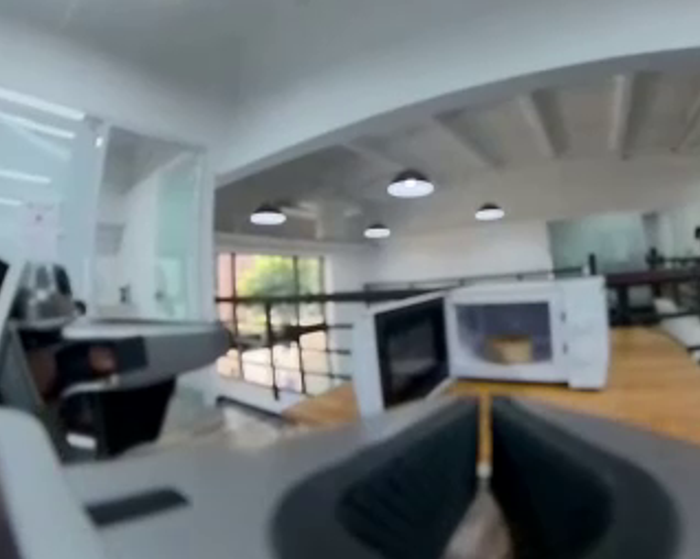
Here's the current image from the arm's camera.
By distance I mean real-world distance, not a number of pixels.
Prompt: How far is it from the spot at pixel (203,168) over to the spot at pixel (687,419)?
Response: 3.77 m

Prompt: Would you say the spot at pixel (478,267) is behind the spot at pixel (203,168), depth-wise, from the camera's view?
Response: yes

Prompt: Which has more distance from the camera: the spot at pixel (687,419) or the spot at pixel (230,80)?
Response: the spot at pixel (230,80)

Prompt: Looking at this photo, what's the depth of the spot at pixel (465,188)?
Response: 5.91 m

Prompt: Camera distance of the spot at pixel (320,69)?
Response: 2.49 m

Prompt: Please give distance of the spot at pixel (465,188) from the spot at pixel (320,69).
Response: 4.22 m

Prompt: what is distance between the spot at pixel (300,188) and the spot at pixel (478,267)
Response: 3.71 m

